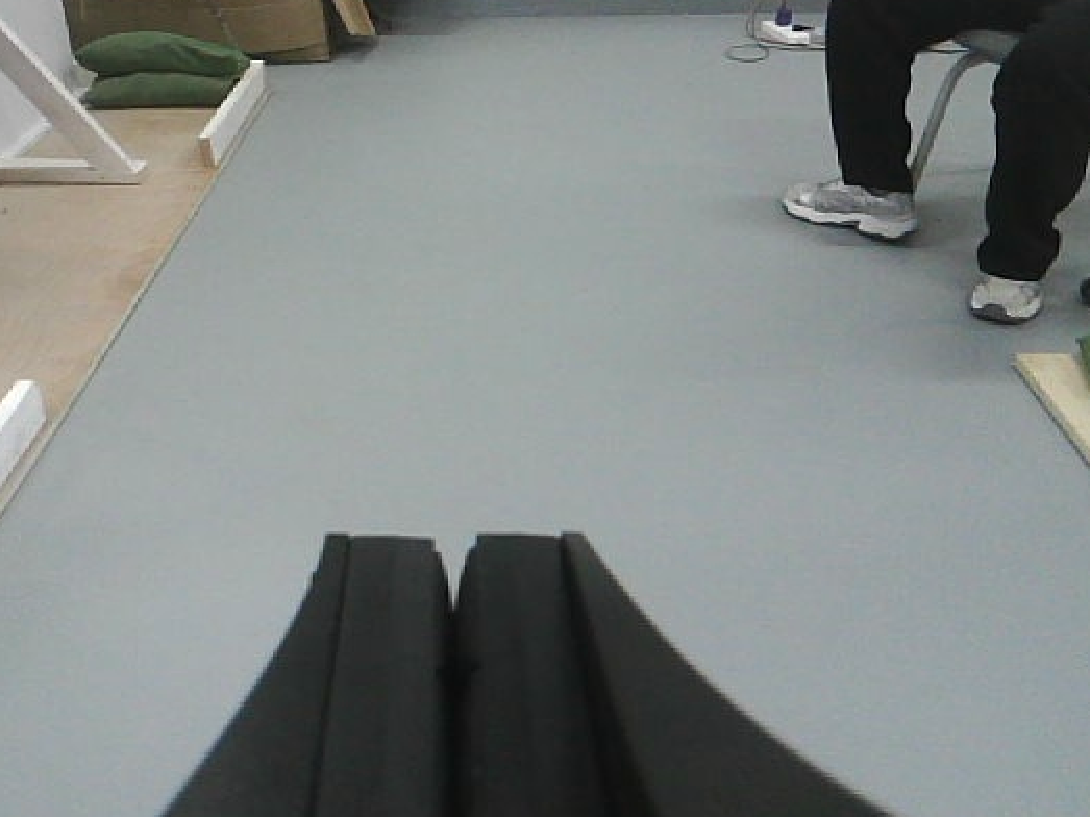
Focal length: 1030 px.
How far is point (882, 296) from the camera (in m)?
2.02
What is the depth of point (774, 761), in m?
0.09
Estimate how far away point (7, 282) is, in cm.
211.7
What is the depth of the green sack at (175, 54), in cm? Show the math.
True span ≈ 46.9 cm
Edges: (78, 54), (242, 54)
Apparent span = 242 - 78 = 164 px
Depth = focal length · true span / apparent span = 1030 · 46.9 / 164 = 294.6 cm
